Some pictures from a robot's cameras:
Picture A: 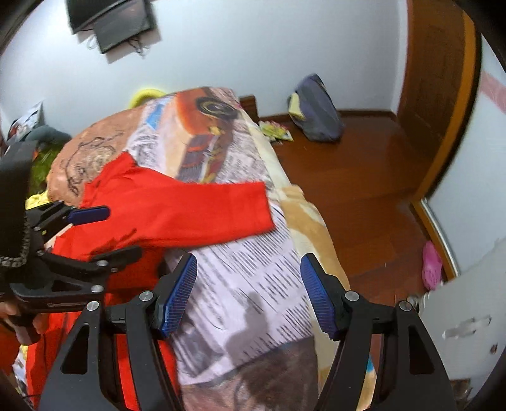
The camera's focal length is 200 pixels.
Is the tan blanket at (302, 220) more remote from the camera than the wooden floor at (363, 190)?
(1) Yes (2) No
(2)

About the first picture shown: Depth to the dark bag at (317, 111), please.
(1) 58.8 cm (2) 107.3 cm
(2)

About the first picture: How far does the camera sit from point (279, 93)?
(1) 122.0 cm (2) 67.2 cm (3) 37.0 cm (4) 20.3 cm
(1)

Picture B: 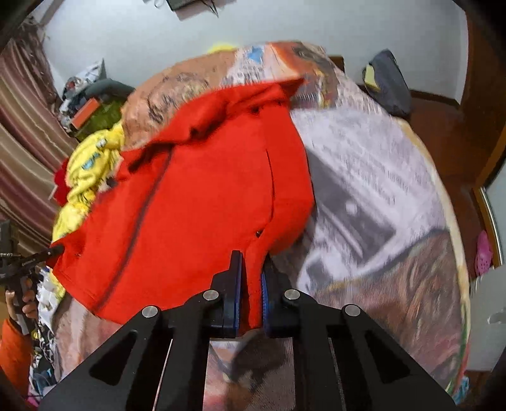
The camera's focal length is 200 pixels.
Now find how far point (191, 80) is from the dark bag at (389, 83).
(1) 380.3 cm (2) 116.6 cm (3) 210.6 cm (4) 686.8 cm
(2)

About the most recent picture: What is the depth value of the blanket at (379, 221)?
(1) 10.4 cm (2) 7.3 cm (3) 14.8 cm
(3)

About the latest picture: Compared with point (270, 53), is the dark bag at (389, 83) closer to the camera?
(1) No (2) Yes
(1)

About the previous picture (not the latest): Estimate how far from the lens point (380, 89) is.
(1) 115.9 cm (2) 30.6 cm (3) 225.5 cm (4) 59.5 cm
(1)

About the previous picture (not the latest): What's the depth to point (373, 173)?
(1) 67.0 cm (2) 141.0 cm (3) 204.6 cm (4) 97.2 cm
(4)

